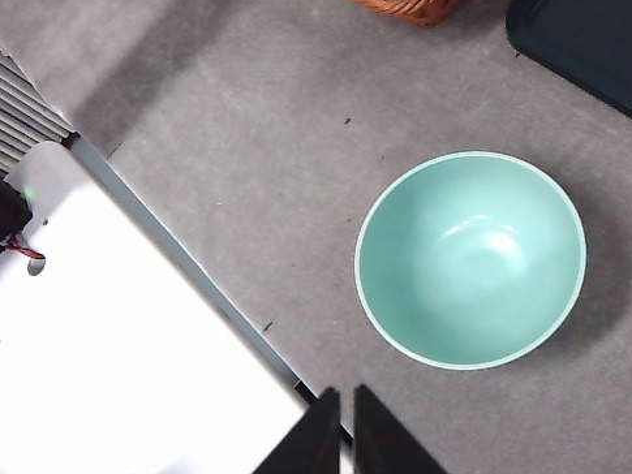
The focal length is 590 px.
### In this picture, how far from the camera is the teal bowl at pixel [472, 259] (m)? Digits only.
0.356

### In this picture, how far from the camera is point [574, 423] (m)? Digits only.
0.306

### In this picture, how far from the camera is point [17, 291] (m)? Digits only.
0.503

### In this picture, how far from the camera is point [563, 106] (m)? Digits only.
0.367

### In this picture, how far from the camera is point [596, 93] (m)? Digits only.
0.358

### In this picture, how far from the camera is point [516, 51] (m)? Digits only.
0.392

